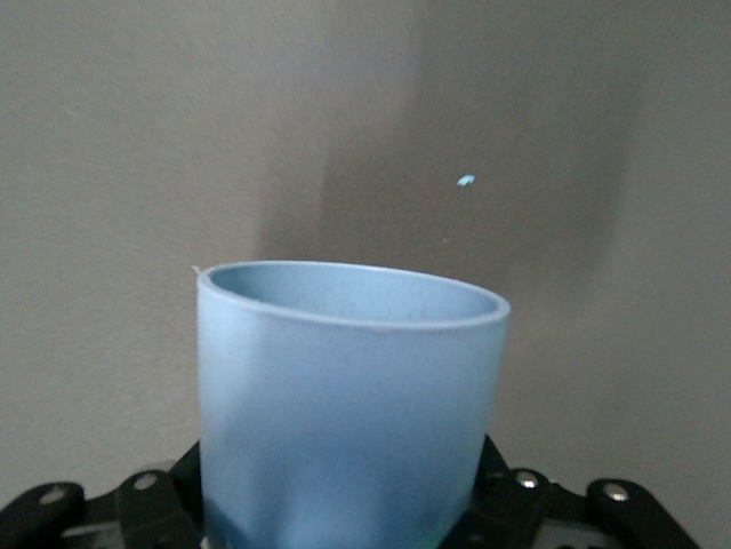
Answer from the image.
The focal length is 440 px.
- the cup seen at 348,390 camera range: 8.3 cm
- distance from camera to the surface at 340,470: 8.7 cm
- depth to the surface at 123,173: 17.8 cm
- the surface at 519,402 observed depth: 21.5 cm
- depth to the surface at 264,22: 17.3 cm
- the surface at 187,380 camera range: 19.5 cm
